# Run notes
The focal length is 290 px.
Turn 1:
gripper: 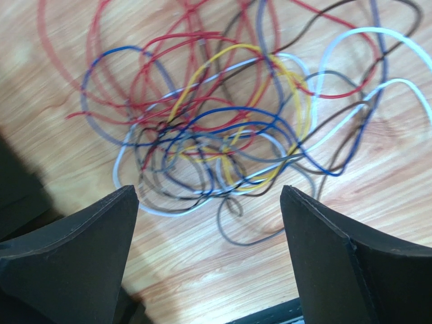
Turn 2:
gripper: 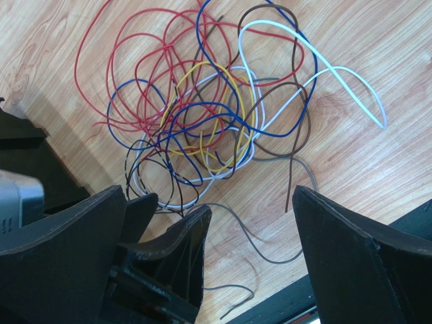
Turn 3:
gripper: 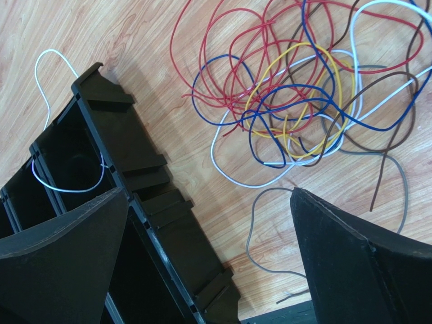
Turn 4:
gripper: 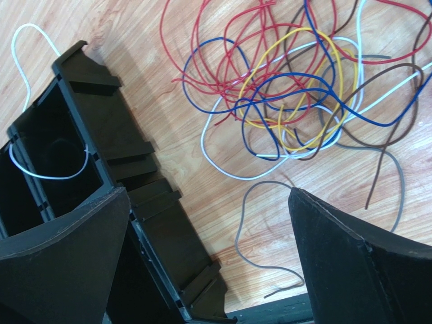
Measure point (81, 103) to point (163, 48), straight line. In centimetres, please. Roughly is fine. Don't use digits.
ten centimetres
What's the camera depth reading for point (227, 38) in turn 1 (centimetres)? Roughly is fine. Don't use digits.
twenty centimetres
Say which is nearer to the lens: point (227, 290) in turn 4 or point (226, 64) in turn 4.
point (226, 64) in turn 4
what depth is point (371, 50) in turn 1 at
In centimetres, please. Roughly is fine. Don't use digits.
nineteen centimetres
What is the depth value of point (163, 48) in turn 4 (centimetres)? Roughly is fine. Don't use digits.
thirty-one centimetres
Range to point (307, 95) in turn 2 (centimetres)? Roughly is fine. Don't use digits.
twenty-five centimetres
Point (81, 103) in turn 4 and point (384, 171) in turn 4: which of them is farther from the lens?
point (81, 103) in turn 4
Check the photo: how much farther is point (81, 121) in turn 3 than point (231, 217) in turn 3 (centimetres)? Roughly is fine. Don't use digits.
eight centimetres
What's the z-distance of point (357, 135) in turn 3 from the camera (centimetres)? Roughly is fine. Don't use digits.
twenty-five centimetres
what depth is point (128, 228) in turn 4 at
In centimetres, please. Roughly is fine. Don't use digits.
twenty-seven centimetres
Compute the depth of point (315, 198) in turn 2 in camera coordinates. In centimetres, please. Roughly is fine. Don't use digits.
twelve centimetres
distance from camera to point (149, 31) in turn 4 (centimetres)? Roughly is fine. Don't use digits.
thirty-one centimetres
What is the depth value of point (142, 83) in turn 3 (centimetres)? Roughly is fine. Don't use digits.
thirty-six centimetres
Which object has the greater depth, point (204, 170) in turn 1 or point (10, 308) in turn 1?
point (204, 170) in turn 1
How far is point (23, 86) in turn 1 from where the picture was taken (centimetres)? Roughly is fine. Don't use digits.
twenty-two centimetres
